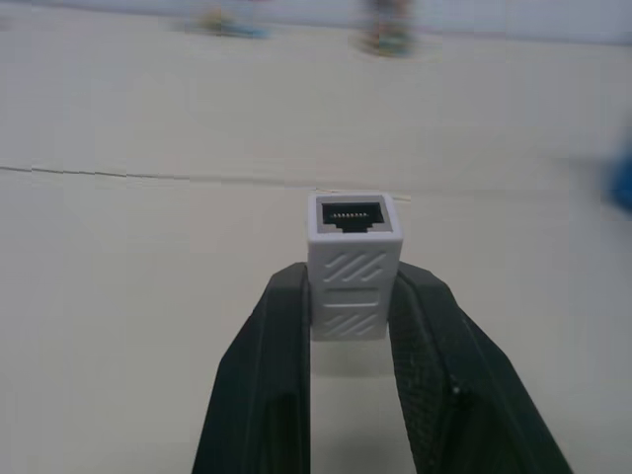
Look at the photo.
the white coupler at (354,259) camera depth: 8cm
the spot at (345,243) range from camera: 8cm
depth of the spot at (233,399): 6cm
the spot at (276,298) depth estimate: 8cm
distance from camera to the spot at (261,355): 6cm
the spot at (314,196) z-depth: 9cm
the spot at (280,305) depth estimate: 7cm
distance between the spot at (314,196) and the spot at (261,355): 4cm
